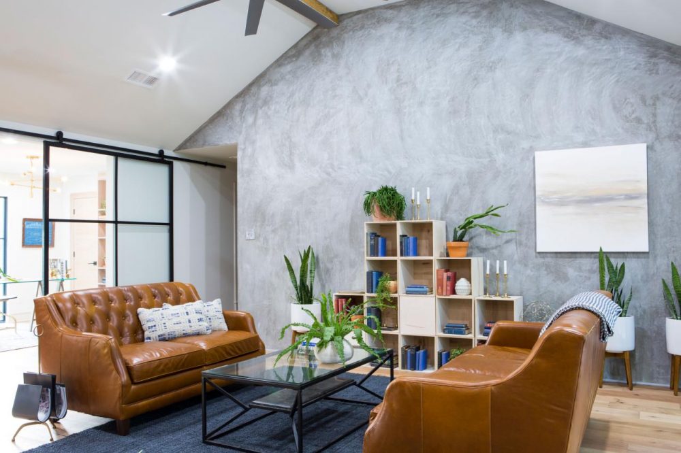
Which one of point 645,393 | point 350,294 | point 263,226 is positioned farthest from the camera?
point 263,226

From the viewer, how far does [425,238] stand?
505cm

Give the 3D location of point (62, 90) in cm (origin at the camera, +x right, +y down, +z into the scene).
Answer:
(-251, -123, 509)

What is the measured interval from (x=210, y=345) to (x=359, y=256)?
200cm

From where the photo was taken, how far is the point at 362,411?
3641 millimetres

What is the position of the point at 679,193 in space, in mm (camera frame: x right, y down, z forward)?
(2536, -247, 4203)

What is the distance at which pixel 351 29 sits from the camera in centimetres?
566

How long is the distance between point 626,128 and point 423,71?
1795 mm

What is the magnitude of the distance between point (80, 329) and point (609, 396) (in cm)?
369

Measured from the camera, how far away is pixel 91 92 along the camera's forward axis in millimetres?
5273

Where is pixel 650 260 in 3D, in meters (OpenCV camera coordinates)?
(2.36, 0.26, 4.29)

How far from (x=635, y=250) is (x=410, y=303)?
1.80 metres

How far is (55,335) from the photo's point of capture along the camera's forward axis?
350 cm

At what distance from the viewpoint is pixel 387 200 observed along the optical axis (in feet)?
16.2

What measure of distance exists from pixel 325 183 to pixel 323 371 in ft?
9.43

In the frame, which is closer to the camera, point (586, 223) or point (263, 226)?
point (586, 223)

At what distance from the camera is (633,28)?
14.1 ft

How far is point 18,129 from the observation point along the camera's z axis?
5184 mm

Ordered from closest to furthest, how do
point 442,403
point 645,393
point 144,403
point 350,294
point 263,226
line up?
point 442,403 → point 144,403 → point 645,393 → point 350,294 → point 263,226

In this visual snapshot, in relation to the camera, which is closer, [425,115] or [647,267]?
[647,267]

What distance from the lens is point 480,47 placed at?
4.93 metres

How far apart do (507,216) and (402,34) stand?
6.60 feet

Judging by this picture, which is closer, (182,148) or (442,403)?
(442,403)
